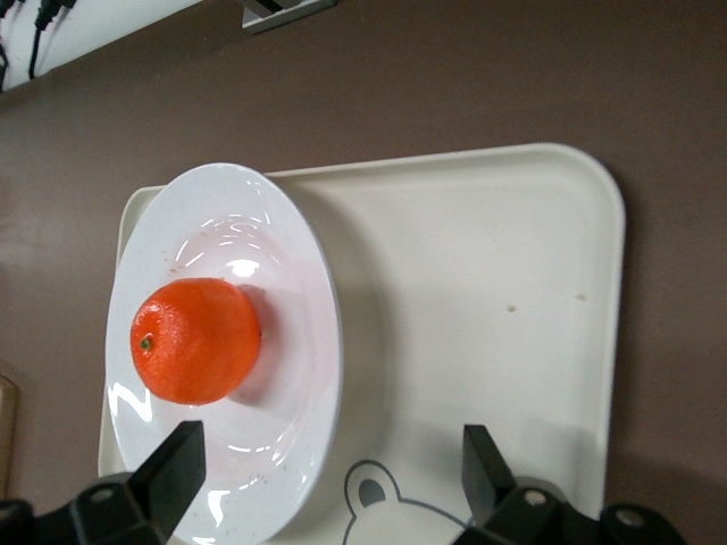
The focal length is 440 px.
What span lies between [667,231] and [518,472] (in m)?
0.112

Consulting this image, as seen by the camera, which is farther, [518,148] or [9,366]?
[9,366]

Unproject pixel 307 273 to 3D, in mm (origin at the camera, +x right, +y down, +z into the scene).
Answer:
(-30, -1, 227)

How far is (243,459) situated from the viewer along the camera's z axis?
0.904ft

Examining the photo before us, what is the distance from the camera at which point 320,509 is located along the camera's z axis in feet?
0.796

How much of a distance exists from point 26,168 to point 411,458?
64.3 cm

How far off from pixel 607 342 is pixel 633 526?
0.084 meters

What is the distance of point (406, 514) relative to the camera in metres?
0.211

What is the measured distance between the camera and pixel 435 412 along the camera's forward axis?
0.679ft

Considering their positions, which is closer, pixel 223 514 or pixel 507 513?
pixel 507 513

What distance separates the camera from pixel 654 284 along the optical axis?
16.3cm

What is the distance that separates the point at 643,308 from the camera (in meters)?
0.165

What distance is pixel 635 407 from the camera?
0.164 metres

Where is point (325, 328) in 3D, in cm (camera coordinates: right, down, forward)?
(-2.0, 2.7, 21.7)

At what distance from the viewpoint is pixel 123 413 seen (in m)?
0.325

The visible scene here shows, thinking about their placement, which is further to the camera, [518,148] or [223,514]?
[223,514]

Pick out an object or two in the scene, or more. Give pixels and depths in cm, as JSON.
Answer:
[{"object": "plate", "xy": [215, 477], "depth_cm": 28.2}, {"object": "orange", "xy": [197, 341], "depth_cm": 23.3}]

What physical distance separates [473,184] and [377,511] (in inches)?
6.64
